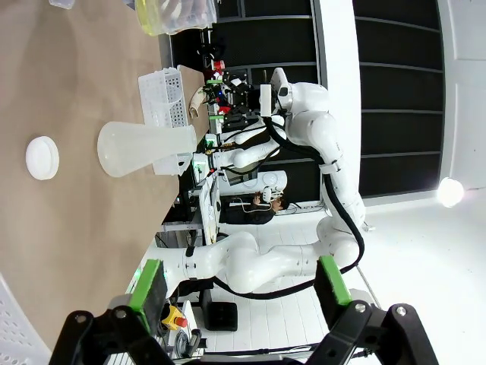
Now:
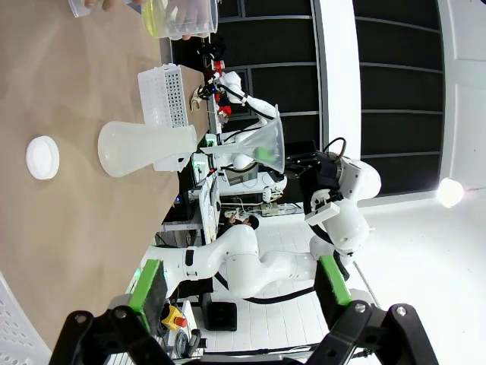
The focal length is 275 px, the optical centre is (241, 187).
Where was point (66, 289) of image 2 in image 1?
[66, 289]
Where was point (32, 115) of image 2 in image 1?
[31, 116]
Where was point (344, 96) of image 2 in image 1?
[344, 96]
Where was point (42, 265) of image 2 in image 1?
[41, 265]
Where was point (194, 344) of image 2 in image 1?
[194, 344]
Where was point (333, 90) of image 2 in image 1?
[333, 90]
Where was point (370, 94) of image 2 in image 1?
[370, 94]
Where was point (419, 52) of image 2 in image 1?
[419, 51]
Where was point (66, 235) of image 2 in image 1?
[66, 235]
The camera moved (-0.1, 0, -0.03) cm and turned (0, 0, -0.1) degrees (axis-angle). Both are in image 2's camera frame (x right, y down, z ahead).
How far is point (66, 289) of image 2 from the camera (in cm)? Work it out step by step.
Same point in image 1: (66, 289)
Lens distortion: too large to triangulate
Estimated depth ≈ 29.4 cm
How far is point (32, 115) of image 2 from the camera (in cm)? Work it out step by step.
Same point in image 1: (31, 116)
Lens distortion: too large to triangulate
Estimated depth ≈ 25.5 cm
